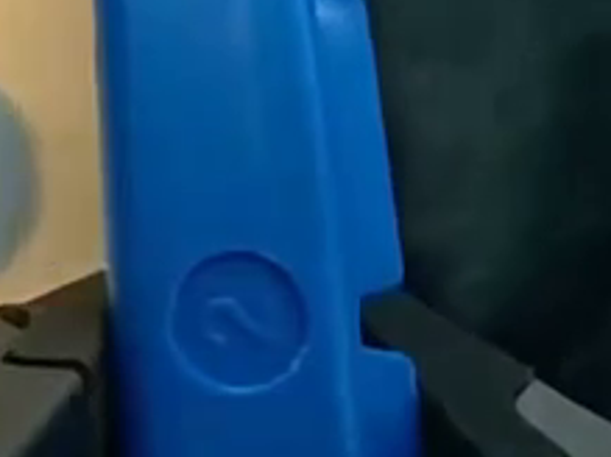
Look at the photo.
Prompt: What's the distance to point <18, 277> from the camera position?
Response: Approximately 30 cm

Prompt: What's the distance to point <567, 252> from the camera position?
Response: Approximately 29 cm

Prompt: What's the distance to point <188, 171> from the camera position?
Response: Approximately 8 cm

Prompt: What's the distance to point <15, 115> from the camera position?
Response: Approximately 30 cm

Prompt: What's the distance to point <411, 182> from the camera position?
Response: Approximately 28 cm

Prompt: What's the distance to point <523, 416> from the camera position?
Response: Approximately 7 cm

